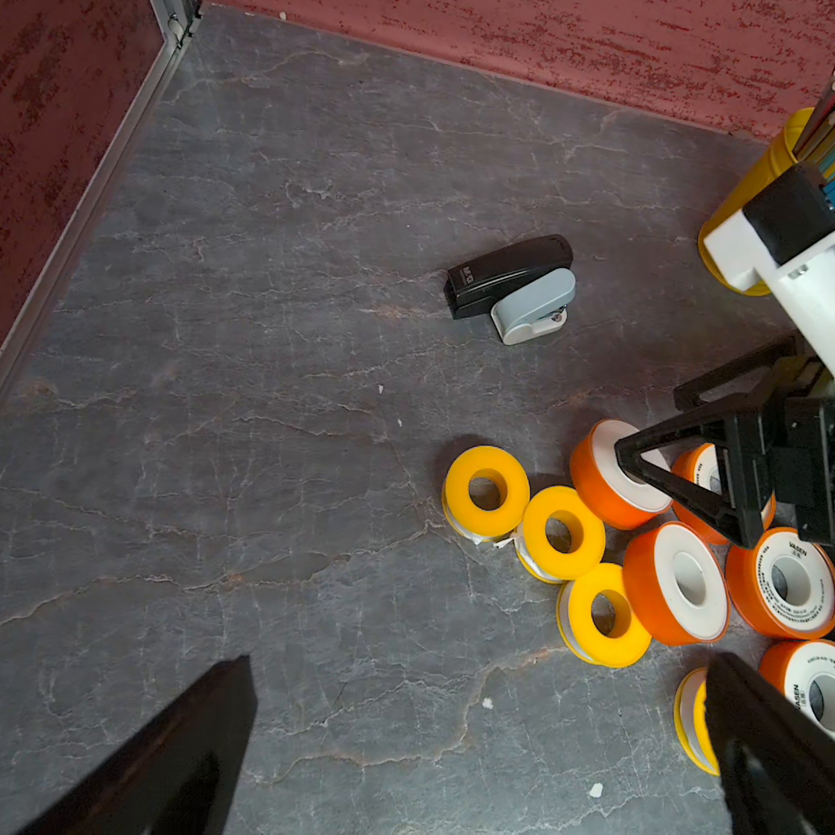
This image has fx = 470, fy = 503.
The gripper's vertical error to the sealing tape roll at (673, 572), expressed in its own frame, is 129 mm down.
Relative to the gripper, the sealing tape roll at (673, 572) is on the right.
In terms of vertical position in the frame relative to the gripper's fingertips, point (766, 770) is further down.
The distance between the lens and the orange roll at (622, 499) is 302 mm.
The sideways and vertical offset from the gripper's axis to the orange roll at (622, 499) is 95 mm to the right and 95 mm down.
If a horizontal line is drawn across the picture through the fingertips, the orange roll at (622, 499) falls above it.
